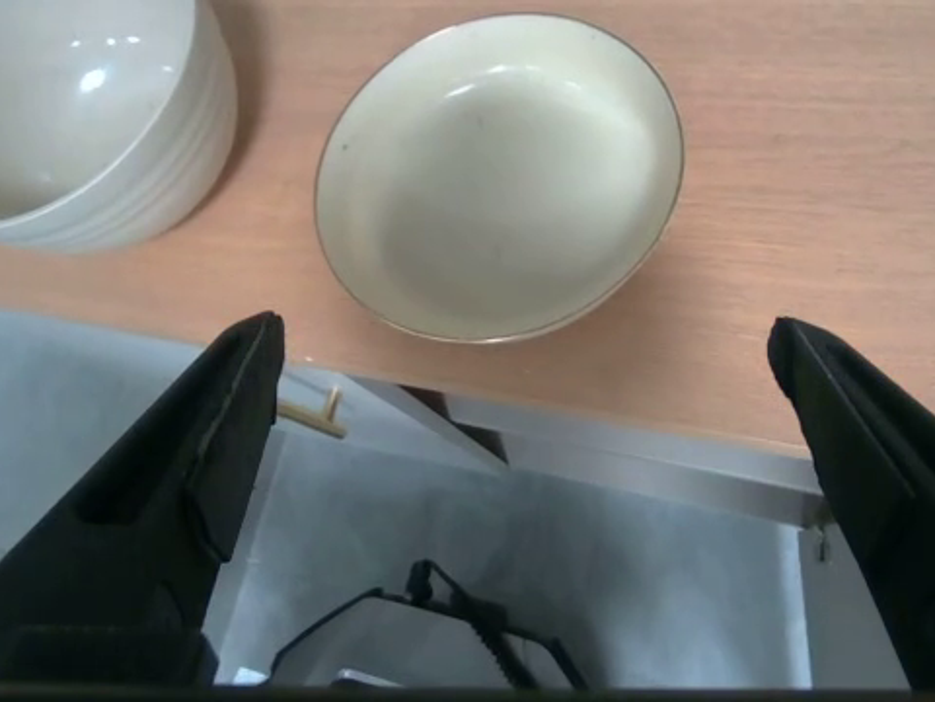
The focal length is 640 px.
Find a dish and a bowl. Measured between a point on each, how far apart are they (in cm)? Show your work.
Dish: at (497, 166), depth ≈ 28.2 cm
Bowl: at (49, 117), depth ≈ 30.7 cm
Offset across the image ≈ 21.8 cm
Depth offset = 30.7 - 28.2 = 2.5 cm
Straight-line distance = sqrt(offset across the image^2 + depth offset^2) = sqrt(21.8^2 + 2.5^2) = 21.9 cm
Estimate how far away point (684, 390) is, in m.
0.232
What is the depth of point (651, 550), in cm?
93.3
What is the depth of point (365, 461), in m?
1.076
